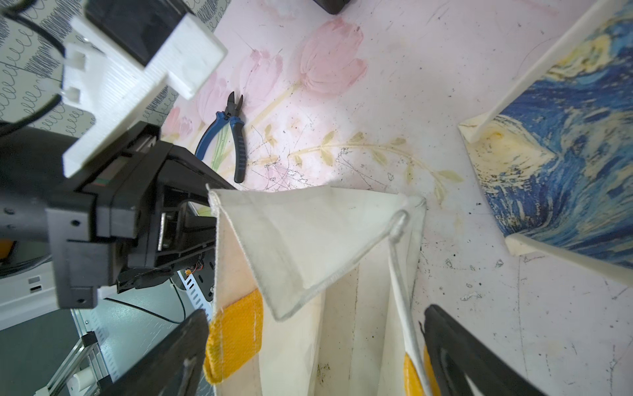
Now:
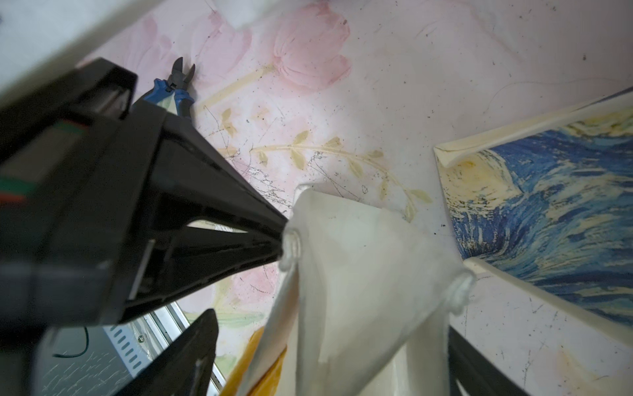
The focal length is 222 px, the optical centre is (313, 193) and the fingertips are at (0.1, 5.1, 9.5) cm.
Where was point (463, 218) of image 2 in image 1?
[497, 192]
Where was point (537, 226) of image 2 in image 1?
[578, 188]
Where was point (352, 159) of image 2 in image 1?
[376, 150]
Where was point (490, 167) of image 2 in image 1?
[513, 133]
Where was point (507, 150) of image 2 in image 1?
[516, 111]
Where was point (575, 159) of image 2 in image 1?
[577, 104]
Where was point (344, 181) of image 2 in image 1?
[370, 171]
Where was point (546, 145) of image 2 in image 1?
[544, 96]
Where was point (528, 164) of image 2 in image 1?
[542, 120]
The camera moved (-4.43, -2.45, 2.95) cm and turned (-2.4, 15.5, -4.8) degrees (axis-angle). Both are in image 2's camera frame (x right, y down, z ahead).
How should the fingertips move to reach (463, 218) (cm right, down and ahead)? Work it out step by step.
Match in image 1: (497, 192)
Lens distortion: small
Corrected for the turn = (497, 192) rotated by (2.4, -15.5, 4.8) degrees = (412, 194)
Parallax in x = 412 - 463 = -51 px
Pixels from centre = 412 - 313 = 99 px
Depth = (focal length * move right - pixels from centre * move ahead) / parallax = (222 * (-4.43) - 99 * 2.95) / (-51) = (-983.46 - 292.05) / (-51) = -1275.51 / (-51) = 25.0 cm
Right of the camera ~ 16.9 cm
Down from the camera ~ 2.6 cm
From the fingertips = (right, down, depth) - fingertips = (16.9, 2.6, 25.0) - (0.1, 5.1, 9.5) = (16.8, -2.5, 15.5) cm
Between the fingers? no
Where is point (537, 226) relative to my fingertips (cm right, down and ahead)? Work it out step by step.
Match in image 1: (578, 188)
Lens distortion: small
Corrected for the turn = (578, 188) rotated by (2.4, -15.5, 4.8) degrees = (466, 196)
Parallax in x = 466 - 537 = -71 px
Pixels from centre = 466 - 313 = 153 px
Depth = (focal length * move right - pixels from centre * move ahead) / parallax = (222 * (-4.43) - 153 * 2.95) / (-71) = (-983.46 - 451.35) / (-71) = -1434.81 / (-71) = 20.2 cm
Right of the camera ~ 20.5 cm
Down from the camera ~ 2.8 cm
From the fingertips = (right, down, depth) - fingertips = (20.5, 2.8, 20.2) - (0.1, 5.1, 9.5) = (20.4, -2.3, 10.7) cm
Between the fingers? no
